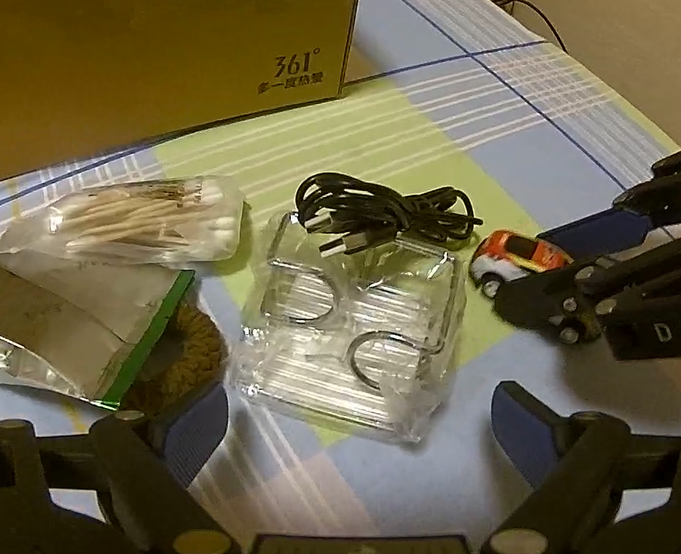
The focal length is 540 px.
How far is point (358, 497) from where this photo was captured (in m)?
0.170

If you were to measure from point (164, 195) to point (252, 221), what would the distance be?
4.8cm

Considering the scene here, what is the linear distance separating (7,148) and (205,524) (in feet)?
0.731

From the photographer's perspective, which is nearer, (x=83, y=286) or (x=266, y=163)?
(x=83, y=286)

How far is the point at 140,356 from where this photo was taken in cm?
15.6

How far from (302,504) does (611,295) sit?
0.387 ft

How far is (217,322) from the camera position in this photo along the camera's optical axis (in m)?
0.204

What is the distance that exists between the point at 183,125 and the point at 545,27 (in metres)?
0.826

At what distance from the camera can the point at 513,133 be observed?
0.294 m

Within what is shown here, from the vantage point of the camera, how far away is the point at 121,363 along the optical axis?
149 millimetres

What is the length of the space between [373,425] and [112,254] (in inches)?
4.43

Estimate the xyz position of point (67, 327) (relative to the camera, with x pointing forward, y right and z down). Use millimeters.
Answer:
(148, -82, 15)

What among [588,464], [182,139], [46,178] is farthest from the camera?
[182,139]

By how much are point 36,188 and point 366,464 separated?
19.5 cm

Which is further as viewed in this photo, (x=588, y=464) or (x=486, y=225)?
(x=486, y=225)

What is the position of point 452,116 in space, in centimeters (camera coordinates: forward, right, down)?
(29.6, 6.4, -9.2)

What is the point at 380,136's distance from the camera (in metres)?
0.277

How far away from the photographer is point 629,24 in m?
0.714

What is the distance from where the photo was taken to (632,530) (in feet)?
0.190

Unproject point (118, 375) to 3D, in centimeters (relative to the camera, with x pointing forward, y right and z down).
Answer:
(14.5, -6.4, 2.9)

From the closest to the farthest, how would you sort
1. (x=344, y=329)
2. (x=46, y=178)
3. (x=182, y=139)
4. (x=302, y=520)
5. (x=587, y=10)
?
(x=302, y=520), (x=344, y=329), (x=46, y=178), (x=182, y=139), (x=587, y=10)

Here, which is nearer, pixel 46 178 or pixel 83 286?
pixel 83 286

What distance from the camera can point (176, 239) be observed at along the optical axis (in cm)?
19.7
